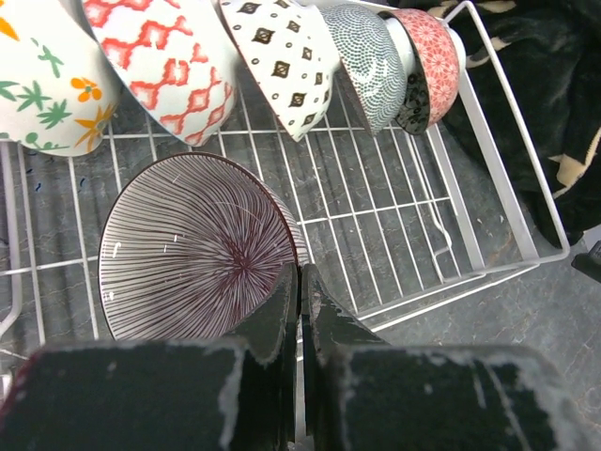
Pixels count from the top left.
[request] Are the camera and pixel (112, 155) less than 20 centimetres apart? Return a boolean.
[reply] False
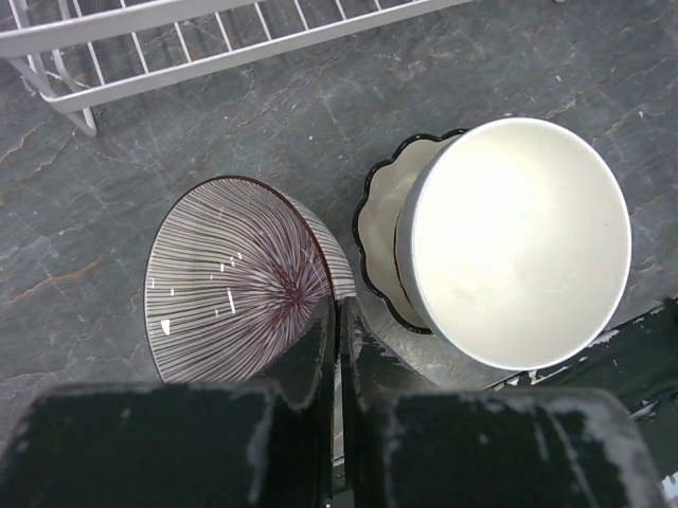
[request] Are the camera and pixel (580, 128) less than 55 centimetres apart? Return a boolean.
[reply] True
